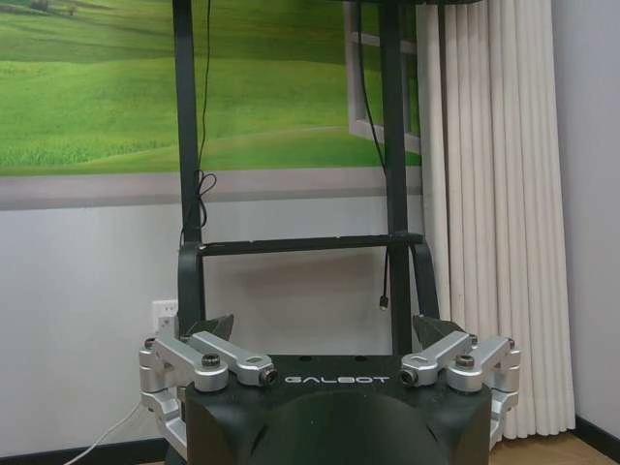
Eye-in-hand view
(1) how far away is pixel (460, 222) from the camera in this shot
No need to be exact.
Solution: Roughly 97 cm.
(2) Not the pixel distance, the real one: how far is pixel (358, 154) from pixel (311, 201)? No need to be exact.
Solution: Roughly 19 cm.
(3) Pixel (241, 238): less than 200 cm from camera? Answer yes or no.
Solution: Yes.
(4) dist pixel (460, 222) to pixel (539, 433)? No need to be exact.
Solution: Roughly 61 cm.
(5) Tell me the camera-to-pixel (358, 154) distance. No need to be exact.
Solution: Roughly 107 cm.
